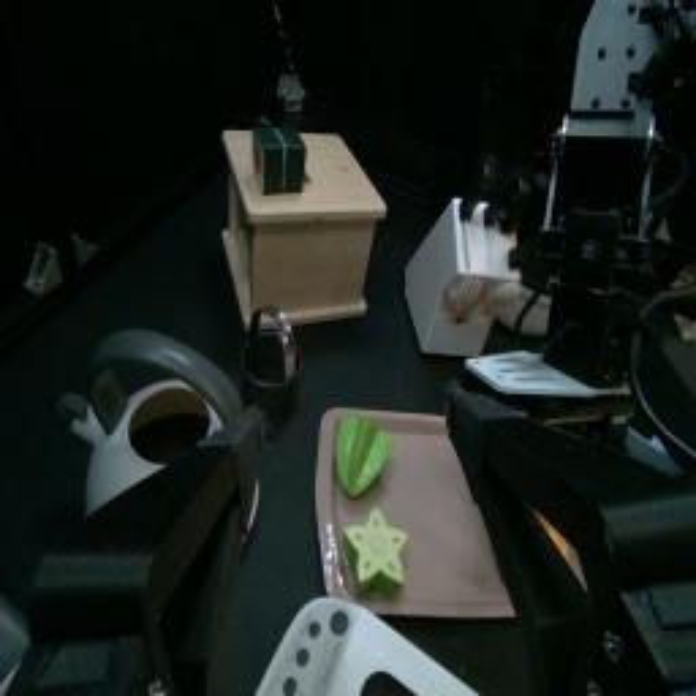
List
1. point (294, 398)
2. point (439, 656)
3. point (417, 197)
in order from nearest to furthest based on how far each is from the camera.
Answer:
point (439, 656), point (294, 398), point (417, 197)

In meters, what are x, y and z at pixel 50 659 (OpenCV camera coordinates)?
(-0.048, 0.037, 0.068)

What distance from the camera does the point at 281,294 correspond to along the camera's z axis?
488 mm

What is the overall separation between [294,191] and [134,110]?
25.0 centimetres

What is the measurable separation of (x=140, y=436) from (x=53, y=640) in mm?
304

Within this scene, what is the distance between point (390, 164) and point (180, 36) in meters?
0.418

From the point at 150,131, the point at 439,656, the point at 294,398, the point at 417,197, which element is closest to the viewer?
the point at 439,656

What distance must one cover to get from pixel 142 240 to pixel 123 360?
33.6cm

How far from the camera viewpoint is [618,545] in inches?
2.82

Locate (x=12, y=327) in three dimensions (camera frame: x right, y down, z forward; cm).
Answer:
(-32.7, -1.7, 40.9)

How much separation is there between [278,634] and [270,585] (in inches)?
1.12

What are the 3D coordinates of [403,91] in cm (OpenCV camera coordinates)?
(11.5, -41.5, 90.2)

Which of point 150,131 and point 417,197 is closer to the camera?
point 150,131

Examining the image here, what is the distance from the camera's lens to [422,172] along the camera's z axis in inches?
33.41

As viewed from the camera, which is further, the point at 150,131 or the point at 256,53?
the point at 256,53

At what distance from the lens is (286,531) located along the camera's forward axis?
0.350 metres

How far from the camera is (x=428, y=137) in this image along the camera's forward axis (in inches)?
36.43

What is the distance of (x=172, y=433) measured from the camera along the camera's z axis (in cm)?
37.1

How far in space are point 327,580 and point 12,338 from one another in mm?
353

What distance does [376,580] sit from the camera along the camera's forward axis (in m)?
0.314

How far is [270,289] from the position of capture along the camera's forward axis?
0.480 metres

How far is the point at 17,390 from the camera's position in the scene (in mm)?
386

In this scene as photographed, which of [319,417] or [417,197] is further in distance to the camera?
[417,197]
